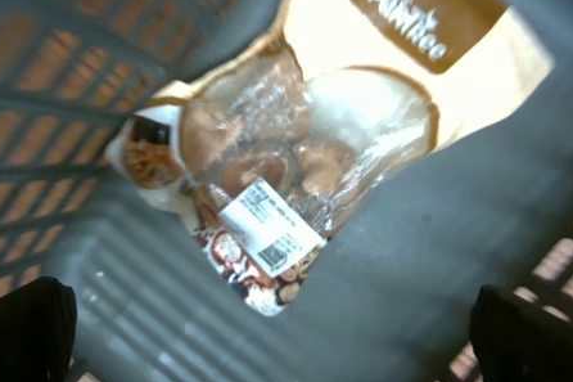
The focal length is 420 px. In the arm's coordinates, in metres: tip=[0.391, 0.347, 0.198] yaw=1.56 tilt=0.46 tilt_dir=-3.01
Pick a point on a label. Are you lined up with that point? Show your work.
Label: at (276, 238)
Going straight down, the gripper lands at: (282, 217)
Offset right in the picture ≈ -0.003 m
Offset up in the picture ≈ -0.012 m
Picture right, in the arm's axes = (cos(yaw), sin(yaw)) = (cos(1.56), sin(1.56)) = (0.011, 1.000)
Picture up, in the arm's axes = (-sin(yaw), cos(yaw)) = (-1.000, 0.011)
Move = offset right × picture right + offset up × picture up = -0.003 × (0.011, 1.000) + (-0.012) × (-1.000, 0.011) = (0.012, -0.003) m
New position = tip + move = (0.391, 0.347) + (0.012, -0.003) = (0.403, 0.344) m
Length of the move = √(0.012² + (-0.003)²) = 0.012 m
Lined up (within 0.02 m)? 0.012 < 0.02, so yes
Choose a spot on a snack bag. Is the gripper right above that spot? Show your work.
Snack bag: at (397, 62)
Going straight down, the gripper lands at: (282, 217)
Offset right in the picture ≈ 0.061 m
Offset up in the picture ≈ 0.085 m
Picture right, in the arm's axes = (cos(yaw), sin(yaw)) = (cos(1.56), sin(1.56)) = (0.011, 1.000)
Picture up, in the arm's axes = (-sin(yaw), cos(yaw)) = (-1.000, 0.011)
Move = offset right × picture right + offset up × picture up = 0.061 × (0.011, 1.000) + 0.085 × (-1.000, 0.011) = (-0.084, 0.062) m
New position = tip + move = (0.391, 0.347) + (-0.084, 0.062) = (0.307, 0.409) m
Length of the move = √((-0.084)² + 0.062²) = 0.104 m
Lined up (within 0.02 m)? 0.104 ≥ 0.02, so no
